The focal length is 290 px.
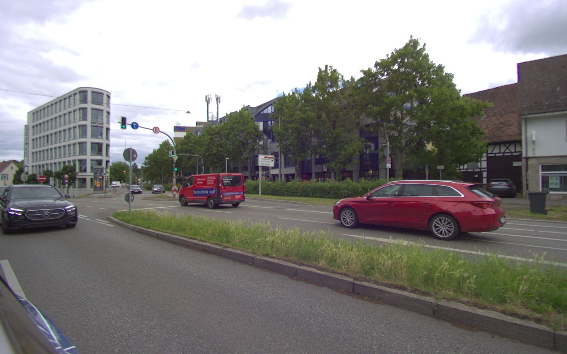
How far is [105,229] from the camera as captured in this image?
1068 cm

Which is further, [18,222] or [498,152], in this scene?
[498,152]

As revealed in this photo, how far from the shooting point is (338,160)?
3222 centimetres

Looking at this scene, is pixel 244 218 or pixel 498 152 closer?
pixel 244 218

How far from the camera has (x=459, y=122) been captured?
22115 millimetres

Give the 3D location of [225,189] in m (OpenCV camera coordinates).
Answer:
(-2.83, 0.69, 15.42)

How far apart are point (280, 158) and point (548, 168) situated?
27.6 metres

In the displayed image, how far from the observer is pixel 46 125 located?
235 feet

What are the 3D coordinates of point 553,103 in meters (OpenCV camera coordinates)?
(19.96, -5.13, 21.40)

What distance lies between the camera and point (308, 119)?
32.5 meters

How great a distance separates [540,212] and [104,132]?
7052 centimetres

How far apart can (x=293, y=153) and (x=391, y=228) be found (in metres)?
29.7

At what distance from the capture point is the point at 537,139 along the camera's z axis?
22.0m

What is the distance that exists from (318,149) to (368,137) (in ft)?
21.1

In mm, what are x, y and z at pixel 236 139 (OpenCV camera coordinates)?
(-7023, -5989, 48983)

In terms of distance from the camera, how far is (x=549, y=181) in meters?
24.9

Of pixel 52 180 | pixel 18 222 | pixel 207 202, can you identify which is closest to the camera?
pixel 18 222

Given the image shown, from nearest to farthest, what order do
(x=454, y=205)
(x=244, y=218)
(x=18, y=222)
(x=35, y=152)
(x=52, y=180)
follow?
1. (x=454, y=205)
2. (x=18, y=222)
3. (x=244, y=218)
4. (x=52, y=180)
5. (x=35, y=152)

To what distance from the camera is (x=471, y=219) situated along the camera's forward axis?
6.68 metres

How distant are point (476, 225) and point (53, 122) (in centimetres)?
8512

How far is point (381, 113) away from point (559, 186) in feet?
44.3

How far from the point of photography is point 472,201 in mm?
6778

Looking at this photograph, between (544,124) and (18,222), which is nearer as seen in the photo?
(18,222)
